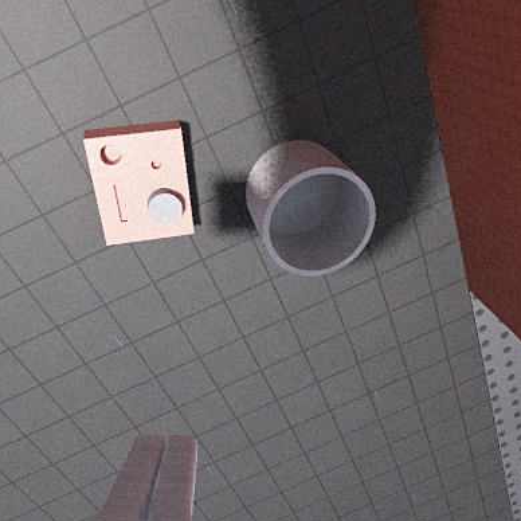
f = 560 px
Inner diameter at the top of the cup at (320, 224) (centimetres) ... 7.0 cm
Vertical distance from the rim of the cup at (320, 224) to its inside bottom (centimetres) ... 6.0 cm
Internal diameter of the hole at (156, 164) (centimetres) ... 0.7 cm
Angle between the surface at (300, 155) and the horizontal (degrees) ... 89°
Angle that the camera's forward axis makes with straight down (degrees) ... 30°
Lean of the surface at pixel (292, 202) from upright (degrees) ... 90°
